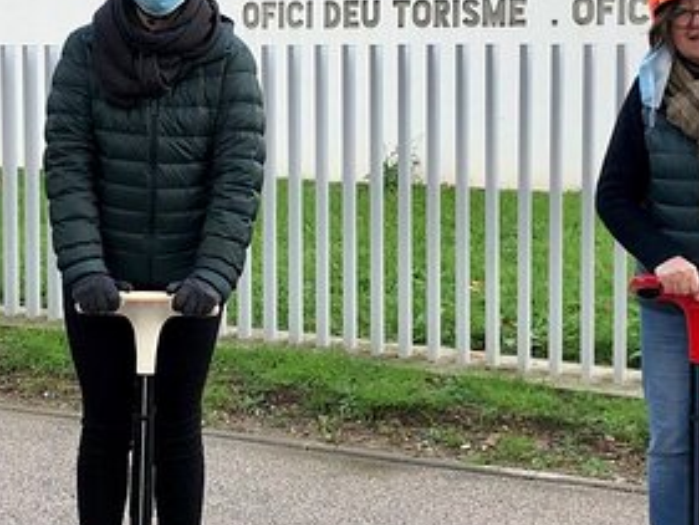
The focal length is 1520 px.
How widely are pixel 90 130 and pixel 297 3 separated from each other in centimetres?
960

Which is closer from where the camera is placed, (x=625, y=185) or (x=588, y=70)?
(x=625, y=185)

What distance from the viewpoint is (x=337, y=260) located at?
27.6 feet

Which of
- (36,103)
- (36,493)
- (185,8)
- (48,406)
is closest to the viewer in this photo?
(185,8)

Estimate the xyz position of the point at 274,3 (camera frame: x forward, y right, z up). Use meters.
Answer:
(13.17, -0.65, 2.25)

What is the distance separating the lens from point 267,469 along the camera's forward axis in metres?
6.00

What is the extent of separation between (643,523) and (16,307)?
13.6 feet

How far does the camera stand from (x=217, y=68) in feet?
12.1

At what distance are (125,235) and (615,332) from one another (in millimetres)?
3577

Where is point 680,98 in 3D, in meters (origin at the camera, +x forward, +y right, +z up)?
(3.70, 0.79, 0.39)

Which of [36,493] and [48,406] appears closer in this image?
[36,493]

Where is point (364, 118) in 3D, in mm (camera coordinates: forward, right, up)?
(7695, 75, 729)

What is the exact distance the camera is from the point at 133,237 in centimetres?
371

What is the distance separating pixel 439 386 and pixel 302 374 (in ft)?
2.11

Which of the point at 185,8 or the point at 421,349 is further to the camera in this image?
the point at 421,349

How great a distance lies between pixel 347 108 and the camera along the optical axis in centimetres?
759

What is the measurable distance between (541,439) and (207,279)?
311cm

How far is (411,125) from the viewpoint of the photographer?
24.5ft

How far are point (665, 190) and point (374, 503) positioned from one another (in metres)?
2.16

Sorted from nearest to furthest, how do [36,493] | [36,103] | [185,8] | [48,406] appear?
1. [185,8]
2. [36,493]
3. [48,406]
4. [36,103]

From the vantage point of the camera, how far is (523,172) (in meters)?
7.08

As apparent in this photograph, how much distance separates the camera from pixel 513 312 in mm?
7529

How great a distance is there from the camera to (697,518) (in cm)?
375
